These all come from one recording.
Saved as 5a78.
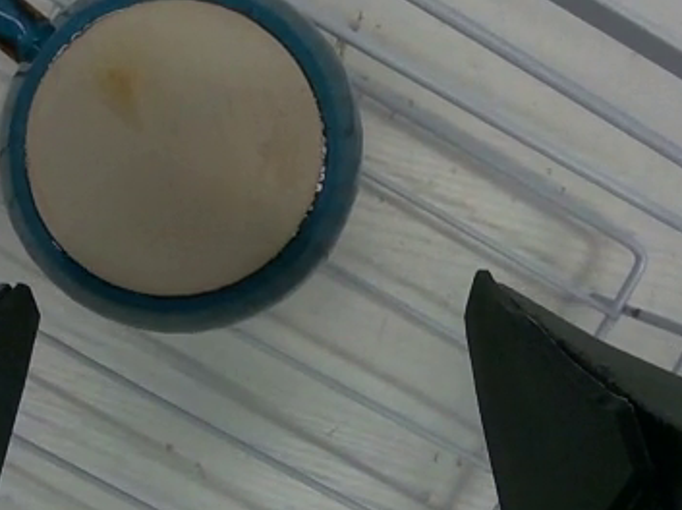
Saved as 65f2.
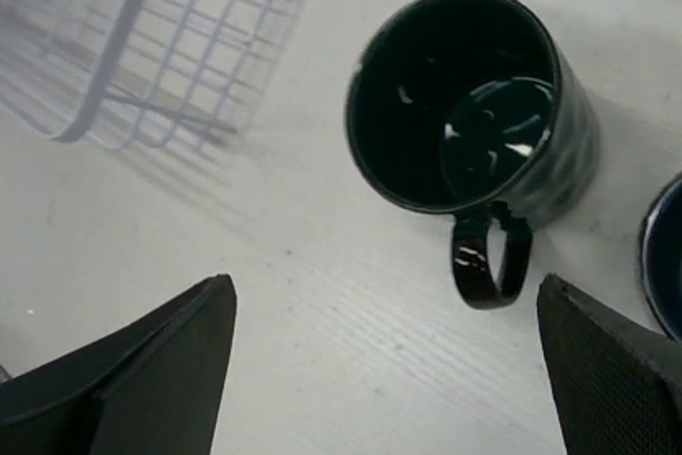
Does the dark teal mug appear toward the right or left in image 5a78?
left

